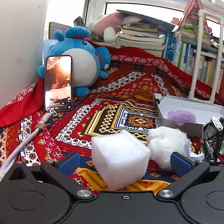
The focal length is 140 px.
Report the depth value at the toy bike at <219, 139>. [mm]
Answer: 176 mm
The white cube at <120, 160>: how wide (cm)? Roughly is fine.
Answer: 7 cm
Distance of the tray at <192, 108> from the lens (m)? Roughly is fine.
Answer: 0.48 m
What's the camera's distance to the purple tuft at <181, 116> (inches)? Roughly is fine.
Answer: 12 in
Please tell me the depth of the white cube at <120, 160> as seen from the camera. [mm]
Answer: 148 mm
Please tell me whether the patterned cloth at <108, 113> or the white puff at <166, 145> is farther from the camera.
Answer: The patterned cloth
